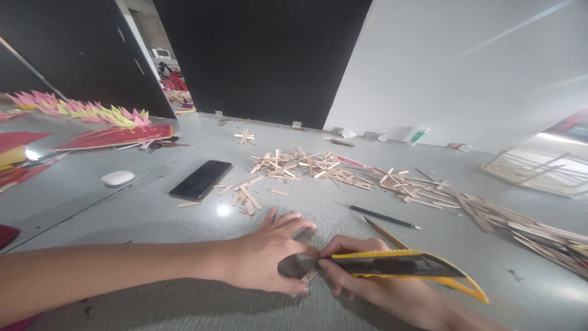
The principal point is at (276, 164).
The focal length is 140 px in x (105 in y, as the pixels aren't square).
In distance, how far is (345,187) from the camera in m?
0.38

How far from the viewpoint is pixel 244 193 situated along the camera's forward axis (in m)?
0.34

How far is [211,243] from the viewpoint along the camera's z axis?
0.601 feet

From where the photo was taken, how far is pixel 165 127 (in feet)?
2.12

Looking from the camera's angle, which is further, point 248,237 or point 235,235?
point 235,235

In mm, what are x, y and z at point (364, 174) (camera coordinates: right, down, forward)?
(271, 41, 442)

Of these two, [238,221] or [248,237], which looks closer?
[248,237]

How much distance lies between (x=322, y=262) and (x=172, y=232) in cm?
25.5

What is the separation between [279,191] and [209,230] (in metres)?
0.17

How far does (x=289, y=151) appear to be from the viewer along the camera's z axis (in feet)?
1.72

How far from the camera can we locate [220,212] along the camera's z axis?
29.3 centimetres

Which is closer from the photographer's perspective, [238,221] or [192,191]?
[238,221]

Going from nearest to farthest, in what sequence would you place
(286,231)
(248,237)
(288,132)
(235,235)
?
(248,237) → (286,231) → (235,235) → (288,132)

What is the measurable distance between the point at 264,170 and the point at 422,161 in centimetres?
59.6

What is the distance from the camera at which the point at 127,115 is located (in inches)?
27.09

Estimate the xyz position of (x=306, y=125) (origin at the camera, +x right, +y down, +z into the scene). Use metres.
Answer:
(0.164, -0.278, 0.775)

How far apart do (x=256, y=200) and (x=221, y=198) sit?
0.08 meters

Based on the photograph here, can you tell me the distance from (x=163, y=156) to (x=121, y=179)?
0.14 metres

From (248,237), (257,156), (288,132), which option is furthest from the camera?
(288,132)

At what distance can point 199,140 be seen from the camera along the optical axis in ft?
1.87

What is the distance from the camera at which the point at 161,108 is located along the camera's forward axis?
0.72 m

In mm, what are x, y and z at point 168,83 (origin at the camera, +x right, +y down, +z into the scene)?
(-1291, -1286, 1730)

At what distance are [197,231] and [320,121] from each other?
755mm
